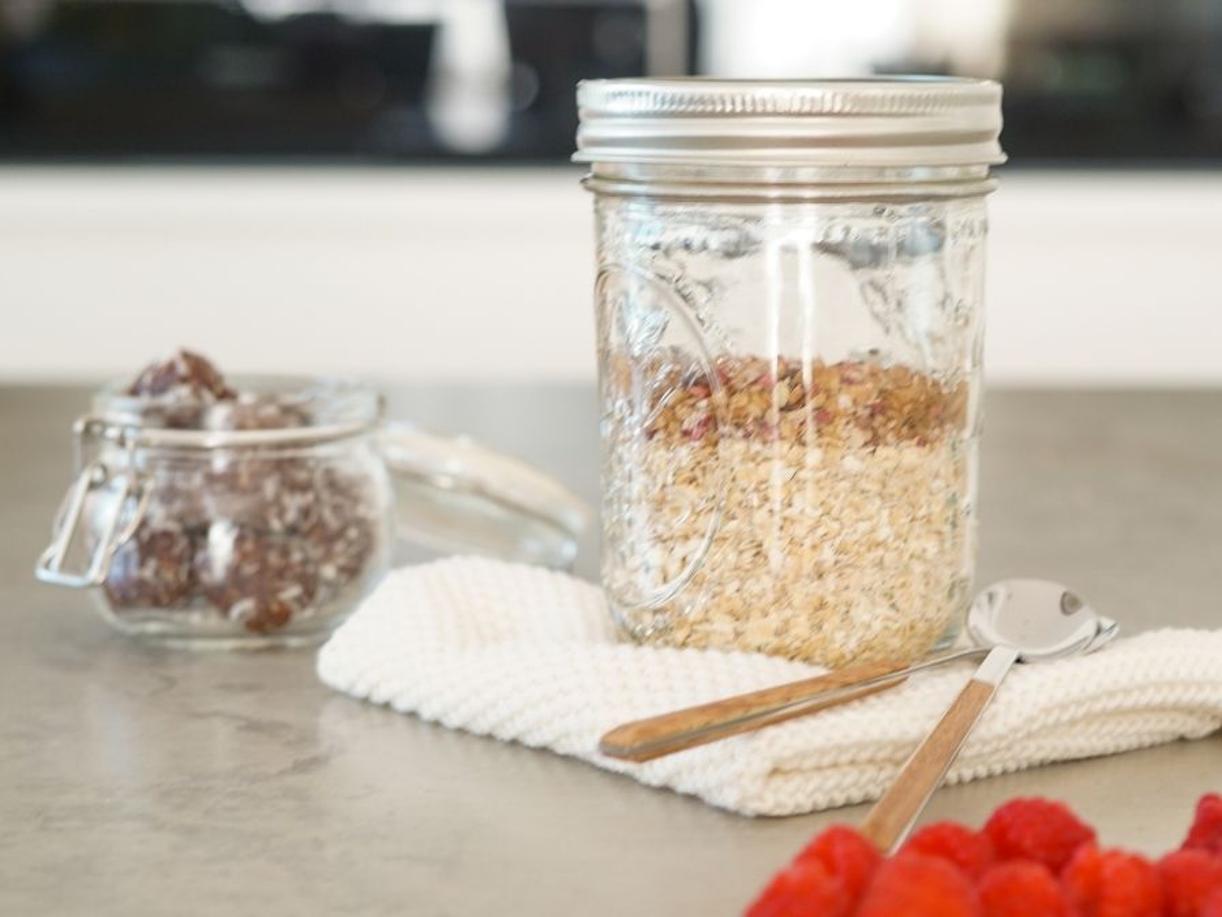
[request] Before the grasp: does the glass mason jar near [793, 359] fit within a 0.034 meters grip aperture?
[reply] Nope.
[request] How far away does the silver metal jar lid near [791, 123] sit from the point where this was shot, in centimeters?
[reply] About 68.0 centimeters.
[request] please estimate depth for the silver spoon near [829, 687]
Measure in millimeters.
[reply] About 667 millimeters.
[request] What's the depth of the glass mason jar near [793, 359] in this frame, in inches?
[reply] About 27.9 inches.
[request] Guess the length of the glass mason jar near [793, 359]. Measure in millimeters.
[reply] About 126 millimeters.
